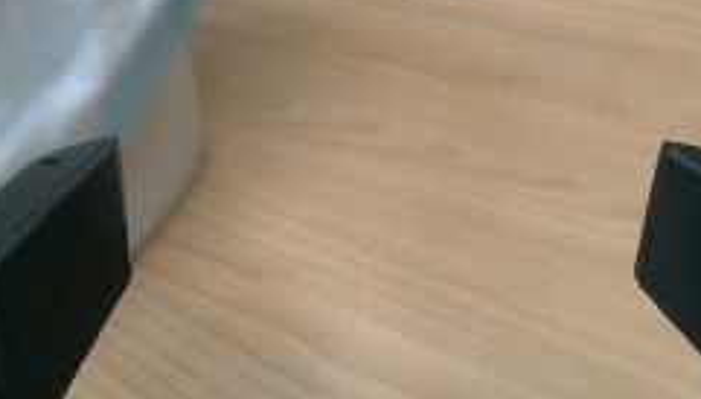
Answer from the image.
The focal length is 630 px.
From where the camera sits, does pixel (559, 199) lie nearer than pixel (699, 225)?

No

distance camera pixel (202, 377)
[metres] Digits only.

0.203

Give me the range from the camera to pixel (498, 123). [metres] Digits only.

0.288

So how far is pixel (542, 59) from pixel (27, 345)? [metres] Digits only.

0.303

Which is farther out, pixel (542, 59) or pixel (155, 135)?

pixel (542, 59)

please estimate depth for pixel (27, 345)
[metres] Digits only.

0.065

How far off is pixel (559, 199) from pixel (498, 123)? [metres] Digits only.

0.051

